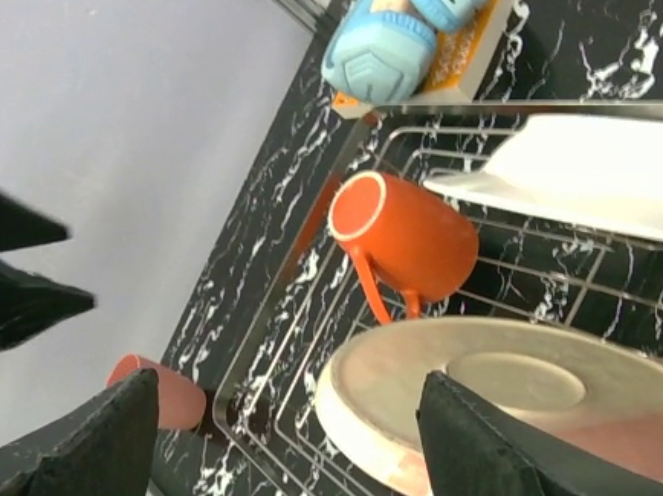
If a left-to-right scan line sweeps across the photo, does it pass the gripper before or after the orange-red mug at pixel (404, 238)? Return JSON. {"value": "before"}
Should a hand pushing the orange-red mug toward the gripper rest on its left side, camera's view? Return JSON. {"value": "no"}
